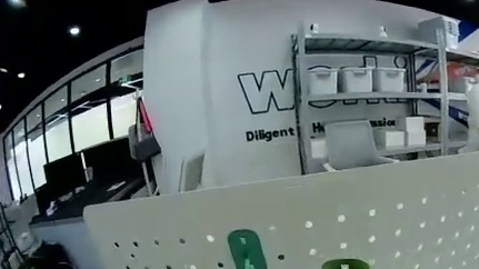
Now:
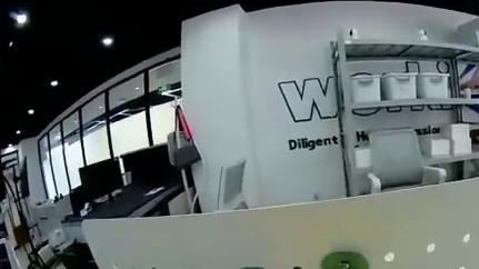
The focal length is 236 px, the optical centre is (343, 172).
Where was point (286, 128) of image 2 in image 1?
[243, 120]
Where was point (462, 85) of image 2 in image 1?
[419, 79]
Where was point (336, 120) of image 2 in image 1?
[293, 112]
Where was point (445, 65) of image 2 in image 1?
[402, 60]
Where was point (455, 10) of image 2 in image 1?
[417, 8]
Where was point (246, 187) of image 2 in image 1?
[205, 179]
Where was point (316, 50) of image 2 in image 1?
[276, 43]
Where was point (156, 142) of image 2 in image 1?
[116, 136]
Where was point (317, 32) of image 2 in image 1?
[278, 25]
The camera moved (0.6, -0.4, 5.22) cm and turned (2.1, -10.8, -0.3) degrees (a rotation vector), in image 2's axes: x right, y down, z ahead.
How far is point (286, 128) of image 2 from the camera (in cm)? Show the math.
In image 1: (243, 120)
Lens distortion: too large to triangulate
Depth ≈ 243.2 cm
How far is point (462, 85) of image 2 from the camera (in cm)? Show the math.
In image 1: (419, 79)
Lens distortion: too large to triangulate
Depth ≈ 253.2 cm
